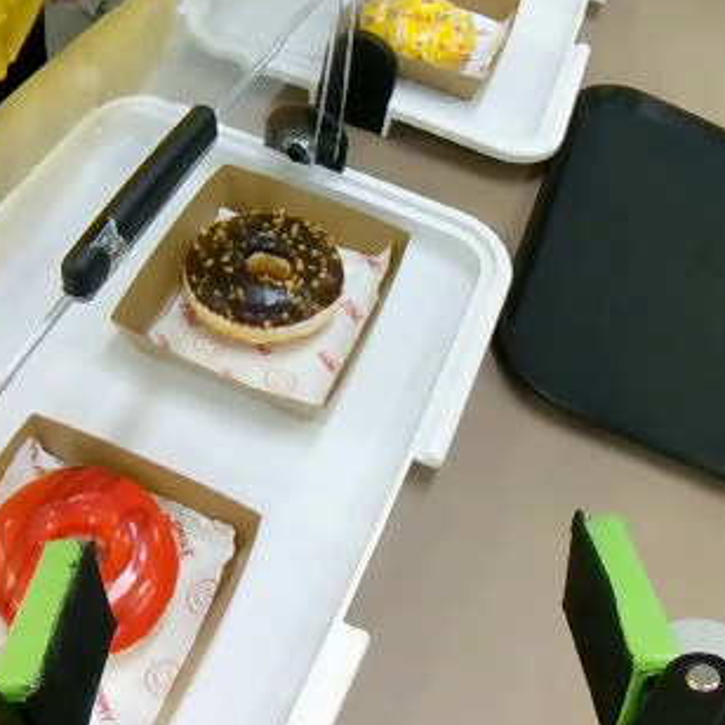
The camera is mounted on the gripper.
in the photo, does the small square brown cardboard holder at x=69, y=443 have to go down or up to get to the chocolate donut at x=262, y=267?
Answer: Up
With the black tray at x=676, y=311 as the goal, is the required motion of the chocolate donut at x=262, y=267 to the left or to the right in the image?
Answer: Right
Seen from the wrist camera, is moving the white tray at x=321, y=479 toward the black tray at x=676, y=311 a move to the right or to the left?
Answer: Right
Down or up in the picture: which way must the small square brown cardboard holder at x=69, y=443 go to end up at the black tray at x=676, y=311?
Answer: Up
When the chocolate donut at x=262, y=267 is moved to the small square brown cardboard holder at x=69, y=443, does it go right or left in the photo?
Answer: Left
